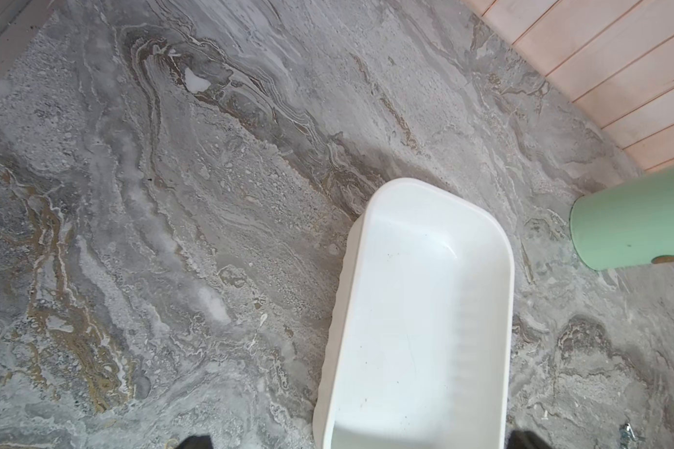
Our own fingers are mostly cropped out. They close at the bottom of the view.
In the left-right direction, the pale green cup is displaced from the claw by 33.8 centimetres to the right.
